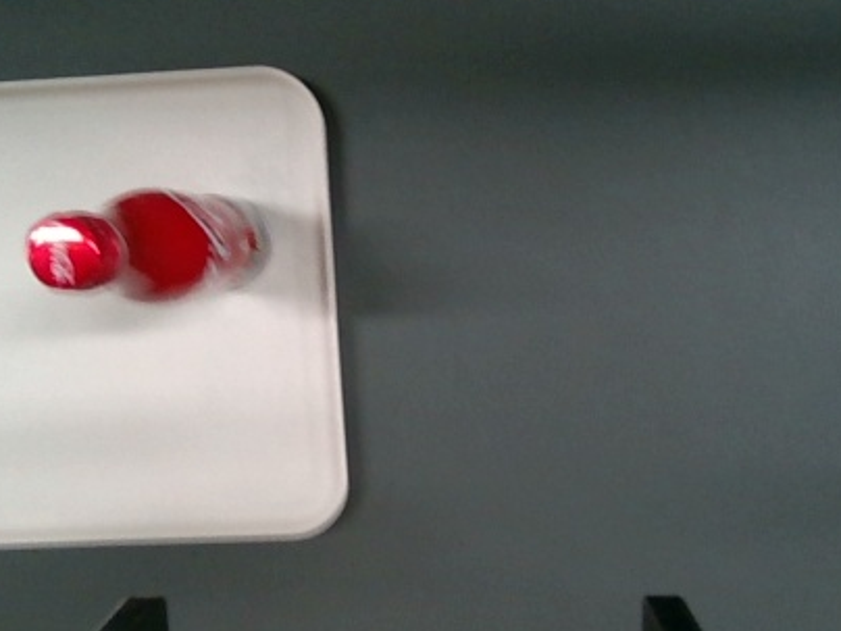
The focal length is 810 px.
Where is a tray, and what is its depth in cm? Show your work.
Position in the image: (23, 421)
Edges: (47, 81), (61, 545)
Size in pixels = √((61 − 47)² + (545 − 81)²) = 464 px
Physical size ≈ 27.0 cm
Distance from the camera = focal length × physical size / size in pixels = 810 × 27.0 / 464 = 47.1 cm
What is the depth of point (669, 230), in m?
0.45
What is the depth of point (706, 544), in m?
0.47
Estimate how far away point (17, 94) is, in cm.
44.6
